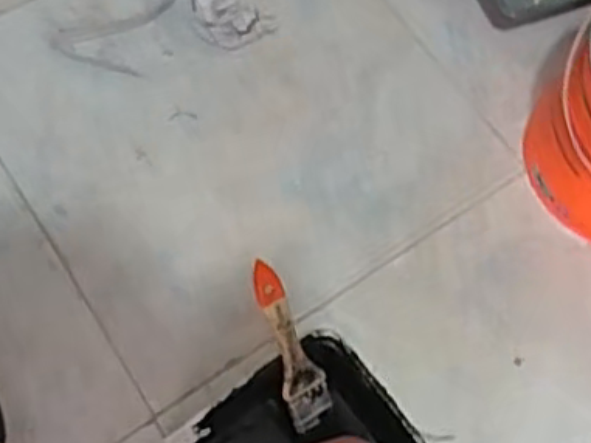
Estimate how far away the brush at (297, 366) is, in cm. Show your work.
Edge pixels: (259, 258), (307, 431)
Physical size parallel to the image plane ≈ 13.0 cm
Size in the image = sqrt((307 - 259)^2 + (431 - 258)^2) = 180 px
Focal length ≈ 890 px
Depth = focal length * physical size / size in the image = 890 * 13.0 / 180 = 64.3 cm
